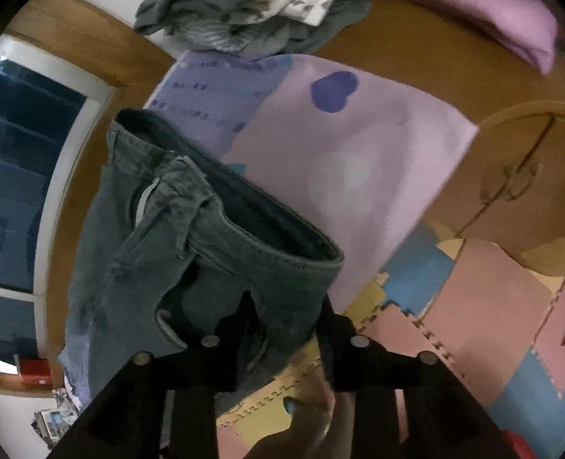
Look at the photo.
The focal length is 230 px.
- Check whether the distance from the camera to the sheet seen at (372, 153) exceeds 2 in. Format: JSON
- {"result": true}
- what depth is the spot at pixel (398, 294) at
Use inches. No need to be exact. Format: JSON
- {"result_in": 29}
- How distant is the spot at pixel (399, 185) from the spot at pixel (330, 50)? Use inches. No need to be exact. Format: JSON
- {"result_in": 7}
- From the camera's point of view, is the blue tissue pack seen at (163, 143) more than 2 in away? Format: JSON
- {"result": null}
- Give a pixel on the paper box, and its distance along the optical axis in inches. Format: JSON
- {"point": null, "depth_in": null}
